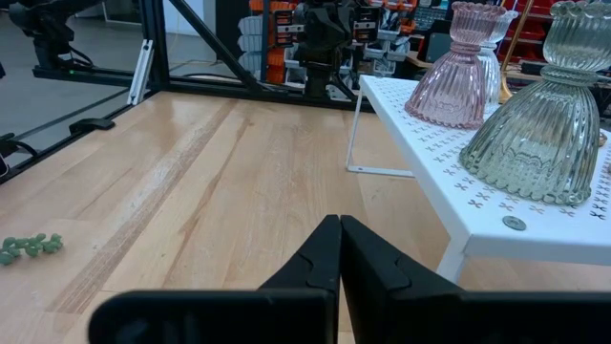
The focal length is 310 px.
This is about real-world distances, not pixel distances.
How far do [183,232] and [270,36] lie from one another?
7.737 ft

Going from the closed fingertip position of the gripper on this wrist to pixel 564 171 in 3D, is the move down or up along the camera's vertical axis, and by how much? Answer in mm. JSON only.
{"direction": "up", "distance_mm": 19}

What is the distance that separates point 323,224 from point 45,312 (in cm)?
24.3

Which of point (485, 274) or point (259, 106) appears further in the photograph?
point (259, 106)

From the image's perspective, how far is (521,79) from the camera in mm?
2134

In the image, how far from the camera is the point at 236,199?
36.6 centimetres

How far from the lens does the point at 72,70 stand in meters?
0.692

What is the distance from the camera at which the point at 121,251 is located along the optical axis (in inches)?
10.86

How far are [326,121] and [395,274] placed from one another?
1.917 feet

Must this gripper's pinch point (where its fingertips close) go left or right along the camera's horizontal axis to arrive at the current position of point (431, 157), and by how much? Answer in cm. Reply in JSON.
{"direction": "right", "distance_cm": 6.8}

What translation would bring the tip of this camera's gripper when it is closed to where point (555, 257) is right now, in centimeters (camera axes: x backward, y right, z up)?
(-2.5, 9.9, -1.8)

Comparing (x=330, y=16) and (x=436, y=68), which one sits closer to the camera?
(x=436, y=68)

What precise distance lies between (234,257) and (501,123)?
235mm

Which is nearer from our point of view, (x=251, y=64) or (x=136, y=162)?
(x=136, y=162)

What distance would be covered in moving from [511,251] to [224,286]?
0.682 feet

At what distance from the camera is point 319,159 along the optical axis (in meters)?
0.480

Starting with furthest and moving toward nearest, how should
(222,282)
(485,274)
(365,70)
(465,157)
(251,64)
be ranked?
1. (251,64)
2. (365,70)
3. (485,274)
4. (222,282)
5. (465,157)

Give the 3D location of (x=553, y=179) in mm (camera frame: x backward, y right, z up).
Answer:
(-156, 126, -3)

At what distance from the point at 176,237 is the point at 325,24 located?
1.261ft

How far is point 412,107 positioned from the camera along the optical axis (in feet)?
0.894

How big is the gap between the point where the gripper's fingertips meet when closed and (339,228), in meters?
0.017

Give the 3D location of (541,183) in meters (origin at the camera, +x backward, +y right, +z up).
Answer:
(-0.158, 0.121, -0.006)

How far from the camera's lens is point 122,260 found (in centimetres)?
26.8

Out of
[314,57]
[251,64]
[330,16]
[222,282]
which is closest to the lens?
[222,282]

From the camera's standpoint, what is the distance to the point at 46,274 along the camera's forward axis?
0.810ft

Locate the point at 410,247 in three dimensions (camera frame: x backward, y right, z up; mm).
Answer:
(-322, 108, -77)

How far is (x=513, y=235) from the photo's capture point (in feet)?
0.428
